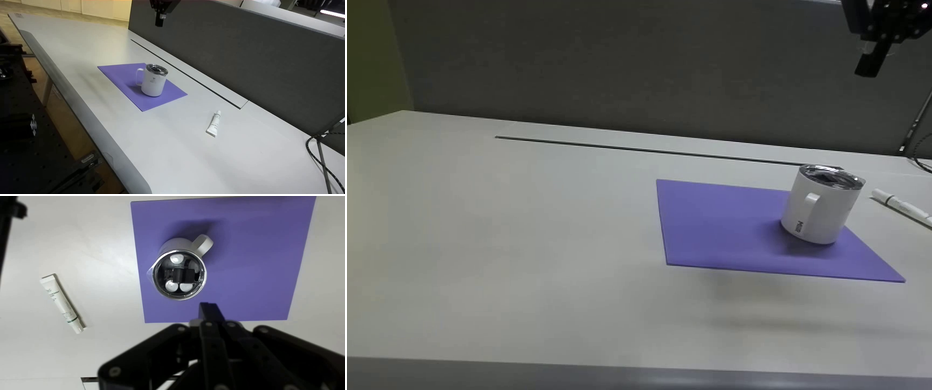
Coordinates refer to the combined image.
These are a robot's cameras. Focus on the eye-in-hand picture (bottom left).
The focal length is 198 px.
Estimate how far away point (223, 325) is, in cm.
12.7
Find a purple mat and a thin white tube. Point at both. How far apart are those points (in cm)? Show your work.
Purple mat: pixel (256, 257), depth ≈ 40.4 cm
Thin white tube: pixel (61, 302), depth ≈ 43.5 cm
Gap in the image plane ≈ 42.5 cm
Depth gap = 43.5 − 40.4 = 3.1 cm
Distance = √(gap in the image plane² + depth gap²) = √(42.5² + 3.1²) = 42.6 cm
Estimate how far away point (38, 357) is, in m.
0.527
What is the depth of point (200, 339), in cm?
10.8
